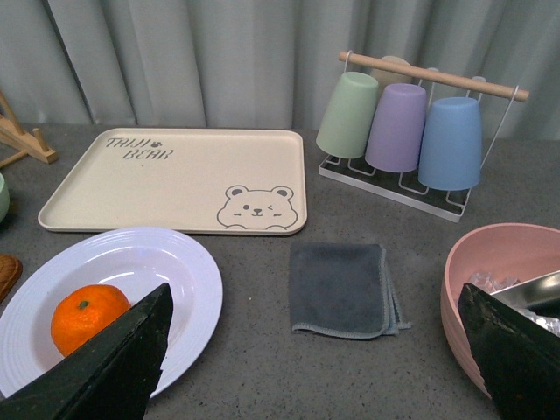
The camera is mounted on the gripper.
Q1. Find the pink bowl at (521, 251) in the image. Is the grey cloth at (343, 297) to the right or left of it?
A1. Left.

Q2. Which horizontal direction does the pink bowl at (521, 251) take toward the cup rack at (403, 188) in this image, right or left?
A2. Left.

Q3. Is the grey cloth at (343, 297) less than 20 cm wide?
A3. Yes.

